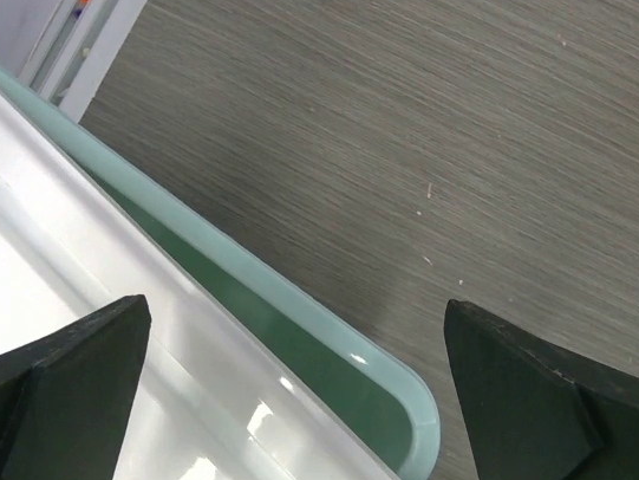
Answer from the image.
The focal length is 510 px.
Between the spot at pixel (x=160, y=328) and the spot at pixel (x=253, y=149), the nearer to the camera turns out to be the spot at pixel (x=160, y=328).
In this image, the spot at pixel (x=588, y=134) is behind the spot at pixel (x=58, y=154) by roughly 18.5 cm.
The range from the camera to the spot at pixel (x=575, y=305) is 35.8 cm.
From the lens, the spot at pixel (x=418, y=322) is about 35.4 cm away.
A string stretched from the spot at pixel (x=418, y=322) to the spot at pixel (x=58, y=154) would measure 25.3 cm.
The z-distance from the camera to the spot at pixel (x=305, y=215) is 35.8 cm.
